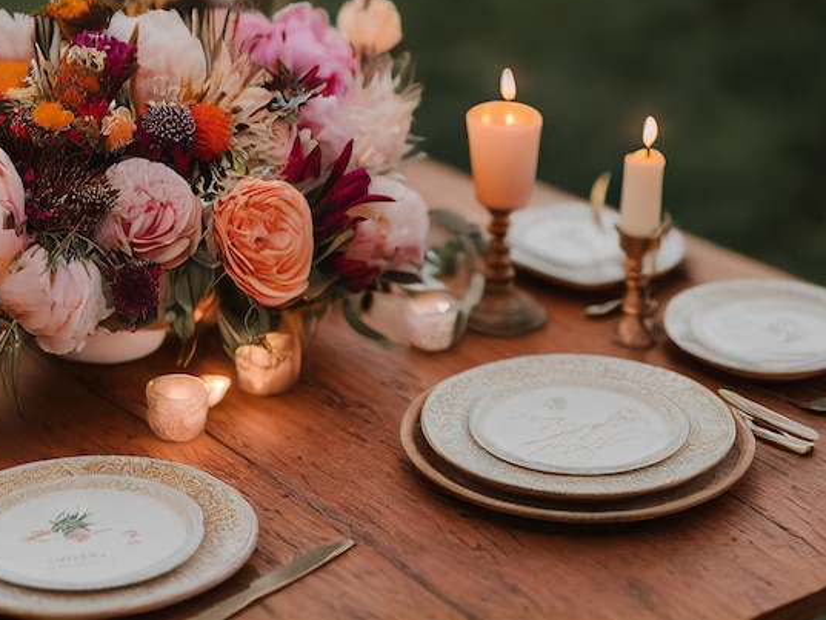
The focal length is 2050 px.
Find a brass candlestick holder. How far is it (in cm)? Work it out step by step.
Location: (639, 290)
Edge pixels: (632, 346), (666, 214)
Size in pixels = sqrt((666 - 632)**2 + (346 - 214)**2) = 136 px
True size ~ 13.8 cm
Distance = focal length * true size / size in pixels = 2050 * 13.8 / 136 = 208.0 cm
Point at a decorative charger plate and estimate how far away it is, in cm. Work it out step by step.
Location: (565, 505)
Edge pixels: (411, 462), (728, 490)
Size in pixels = sqrt((728 - 411)**2 + (490 - 462)**2) = 318 px
True size ~ 27.1 cm
Distance = focal length * true size / size in pixels = 2050 * 27.1 / 318 = 174.7 cm
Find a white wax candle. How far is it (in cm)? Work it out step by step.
Location: (503, 148)
Edge pixels: (503, 210), (506, 68)
Size in pixels = sqrt((506 - 503)**2 + (210 - 68)**2) = 142 px
True size ~ 14.4 cm
Distance = focal length * true size / size in pixels = 2050 * 14.4 / 142 = 207.9 cm
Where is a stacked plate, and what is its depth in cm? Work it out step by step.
Location: (577, 437)
Edge pixels: (402, 431), (752, 446)
Size in pixels = sqrt((752 - 402)**2 + (446 - 431)**2) = 350 px
True size ~ 31.2 cm
Distance = focal length * true size / size in pixels = 2050 * 31.2 / 350 = 182.7 cm
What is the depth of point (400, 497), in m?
1.773
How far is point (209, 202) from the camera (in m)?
1.881
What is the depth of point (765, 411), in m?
1.907
